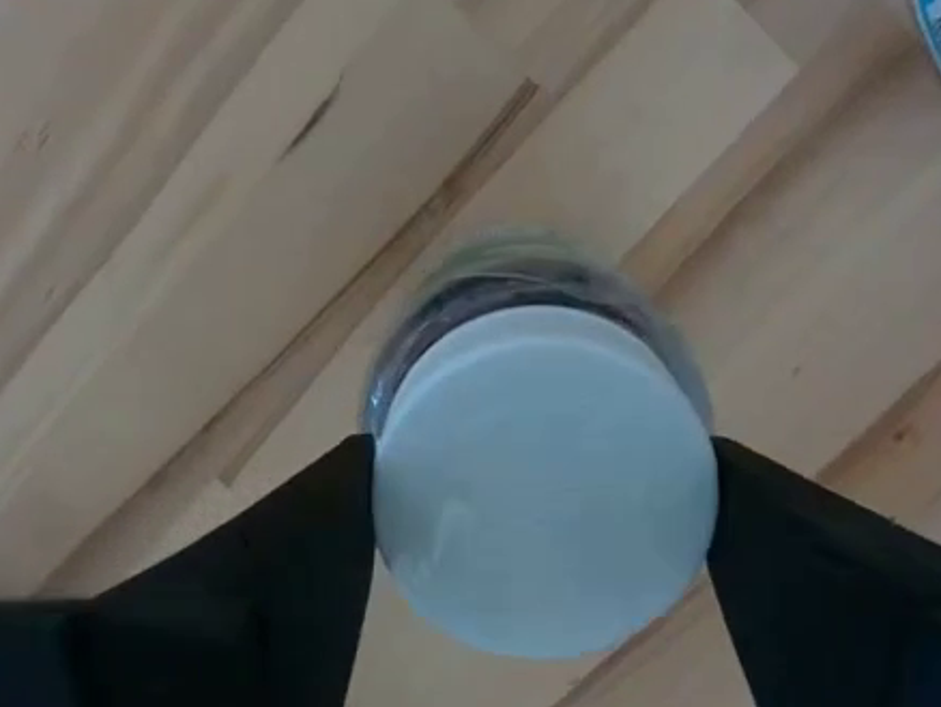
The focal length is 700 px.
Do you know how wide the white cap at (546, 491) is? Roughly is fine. 5 cm
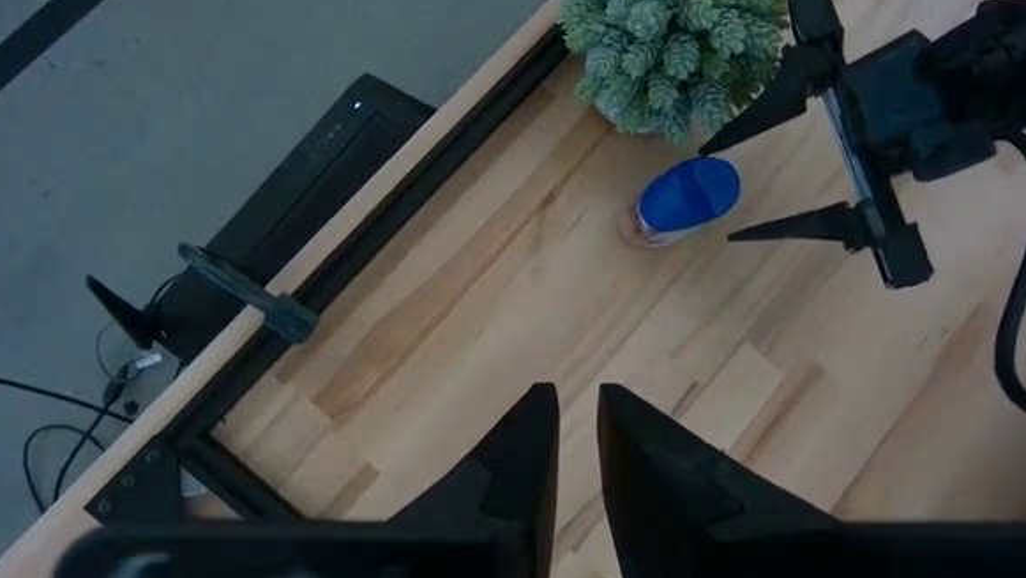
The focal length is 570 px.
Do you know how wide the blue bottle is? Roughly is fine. 4 cm
